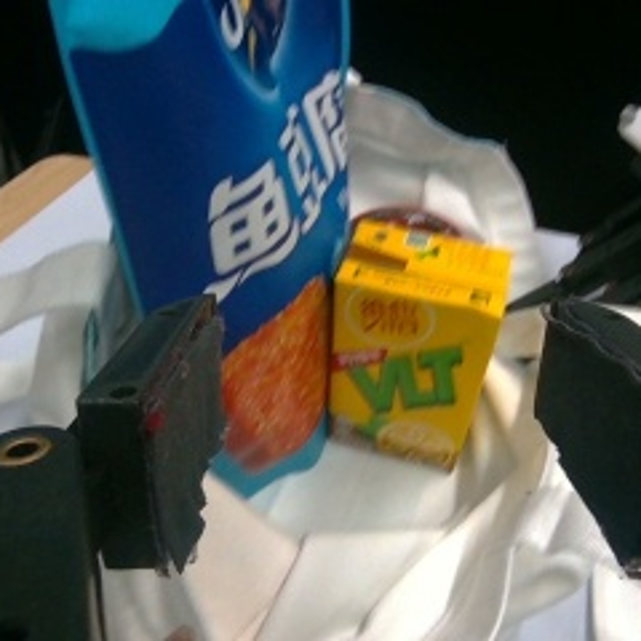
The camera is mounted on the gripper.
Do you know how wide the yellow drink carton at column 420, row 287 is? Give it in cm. 6.2 cm
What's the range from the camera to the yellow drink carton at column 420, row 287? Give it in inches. 8.5 in
